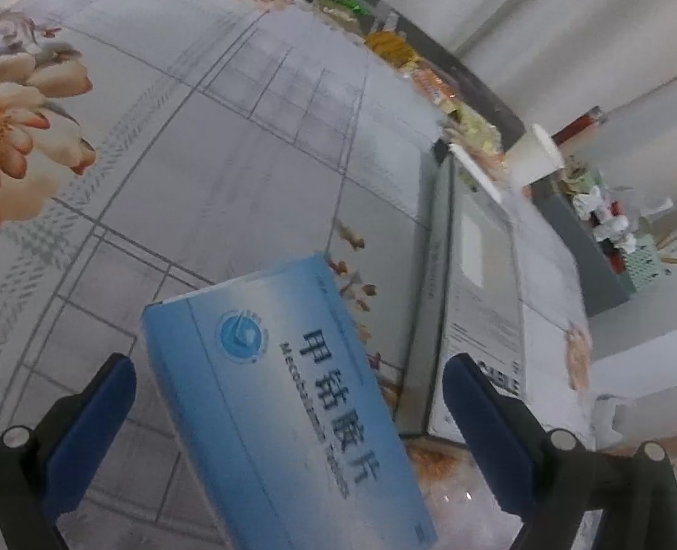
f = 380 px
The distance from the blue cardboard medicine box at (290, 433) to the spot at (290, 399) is 11 millimetres.
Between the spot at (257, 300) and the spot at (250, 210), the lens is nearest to the spot at (257, 300).
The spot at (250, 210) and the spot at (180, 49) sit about 120 millimetres from each other.
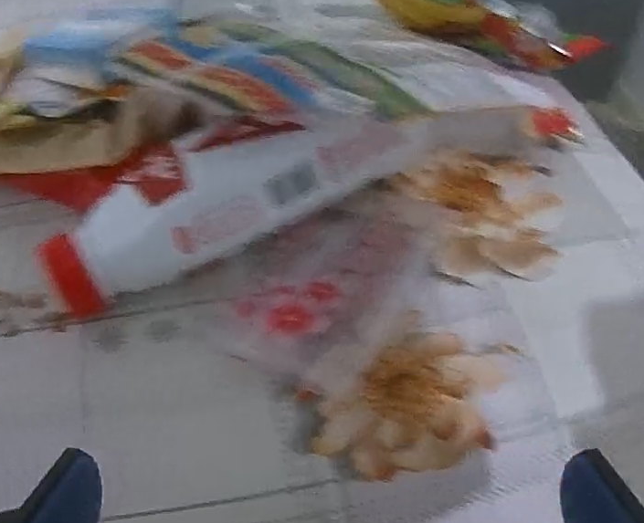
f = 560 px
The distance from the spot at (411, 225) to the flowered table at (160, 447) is 160 millimetres.
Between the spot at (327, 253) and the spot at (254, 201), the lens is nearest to the spot at (254, 201).
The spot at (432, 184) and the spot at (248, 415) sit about 163 millimetres from each other.
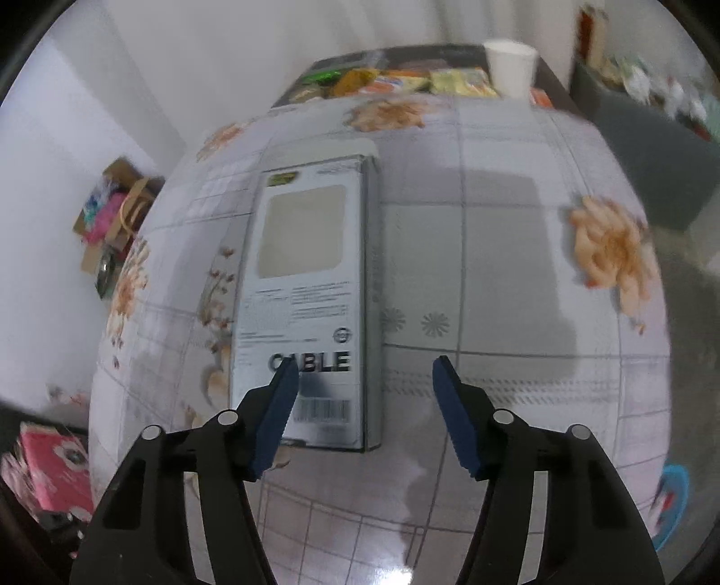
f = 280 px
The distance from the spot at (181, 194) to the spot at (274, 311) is 314 millimetres.
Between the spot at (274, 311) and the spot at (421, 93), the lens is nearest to the spot at (274, 311).
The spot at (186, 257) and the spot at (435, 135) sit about 275 millimetres from each other.
